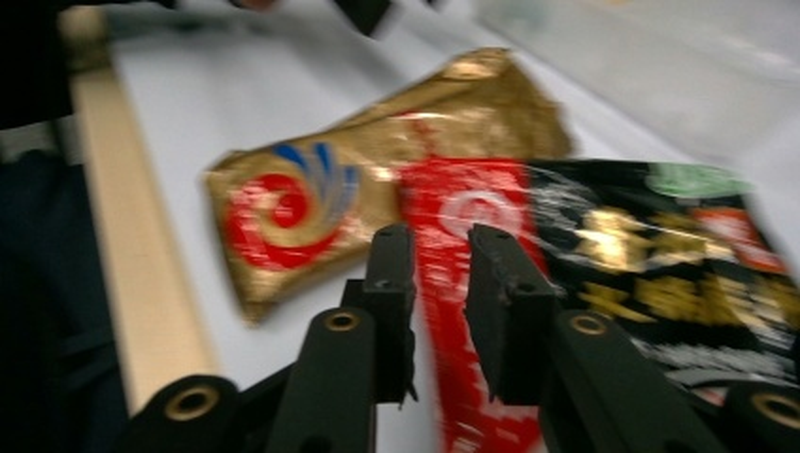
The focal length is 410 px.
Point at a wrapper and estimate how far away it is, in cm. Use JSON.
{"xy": [304, 193], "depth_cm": 17.2}
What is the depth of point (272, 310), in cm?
17.1
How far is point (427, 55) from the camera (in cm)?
28.8
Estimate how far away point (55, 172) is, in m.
0.268
